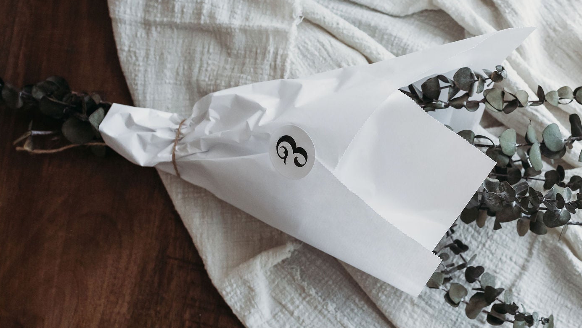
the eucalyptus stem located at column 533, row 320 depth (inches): 33
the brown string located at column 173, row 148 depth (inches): 34
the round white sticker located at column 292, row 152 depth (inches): 31
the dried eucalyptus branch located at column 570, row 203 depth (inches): 31
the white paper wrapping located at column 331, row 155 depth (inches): 30
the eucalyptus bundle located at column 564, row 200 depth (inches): 31
